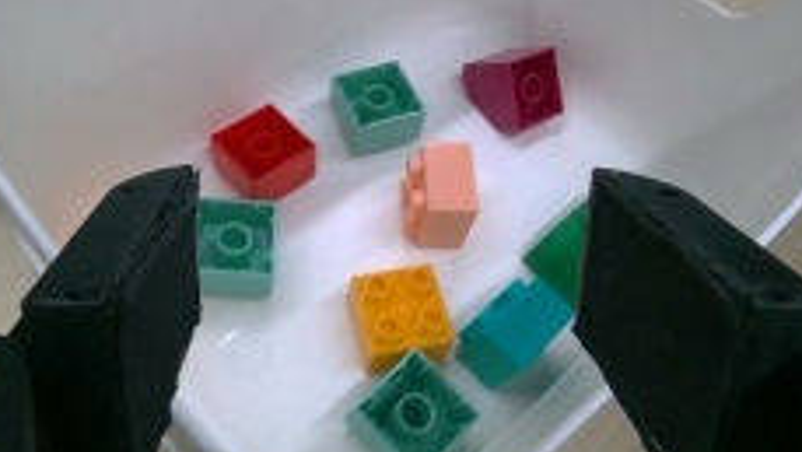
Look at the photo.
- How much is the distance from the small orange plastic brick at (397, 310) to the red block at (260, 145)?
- 3.5 in
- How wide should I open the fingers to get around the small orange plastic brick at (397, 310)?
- 1.3 in
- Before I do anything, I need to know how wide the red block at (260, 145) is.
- 1.4 in
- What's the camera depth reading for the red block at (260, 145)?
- 12.4 in
